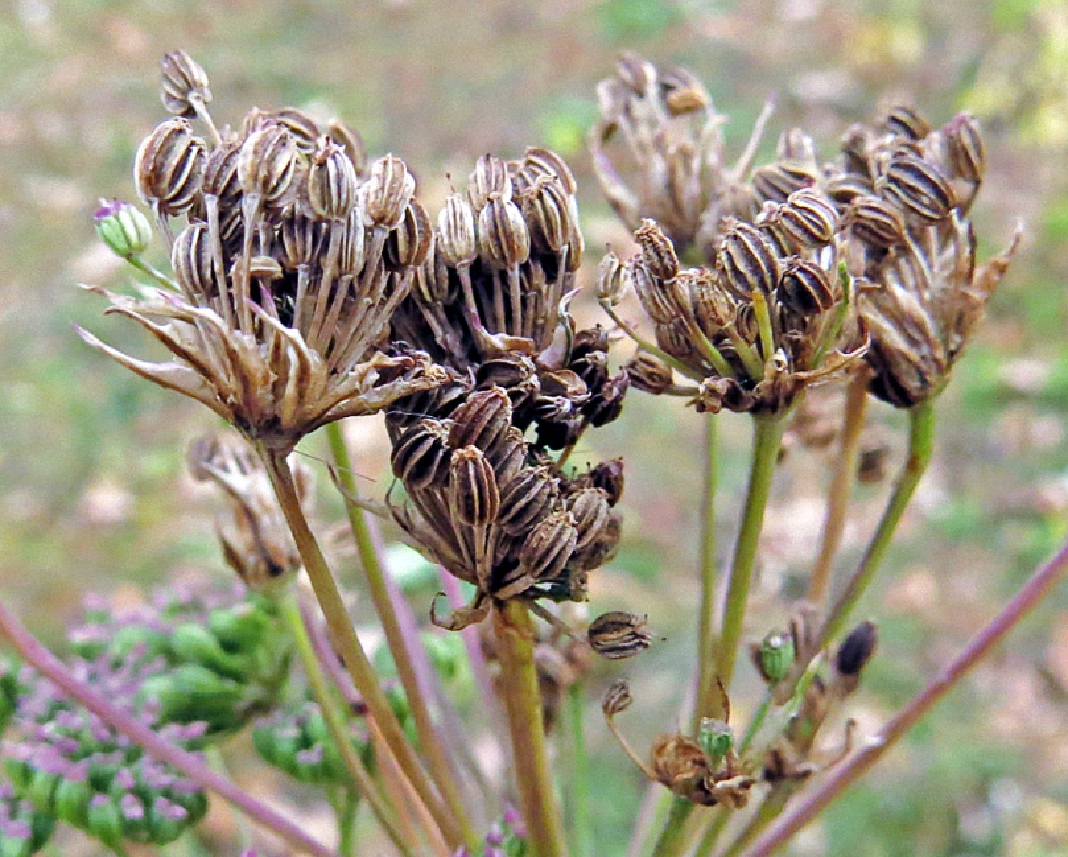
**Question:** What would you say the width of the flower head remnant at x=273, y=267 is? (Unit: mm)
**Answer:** Just about 19 mm.

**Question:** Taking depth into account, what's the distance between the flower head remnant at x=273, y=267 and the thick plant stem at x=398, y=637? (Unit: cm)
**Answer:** Just about 2.3 cm.

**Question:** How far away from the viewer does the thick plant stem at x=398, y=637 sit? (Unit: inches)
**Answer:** It's roughly 4.0 in from the lens.

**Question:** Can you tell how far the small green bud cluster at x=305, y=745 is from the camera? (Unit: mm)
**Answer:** Close to 114 mm.

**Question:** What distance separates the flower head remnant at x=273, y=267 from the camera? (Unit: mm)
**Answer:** About 88 mm.

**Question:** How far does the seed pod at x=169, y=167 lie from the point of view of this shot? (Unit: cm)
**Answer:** About 9.0 cm.

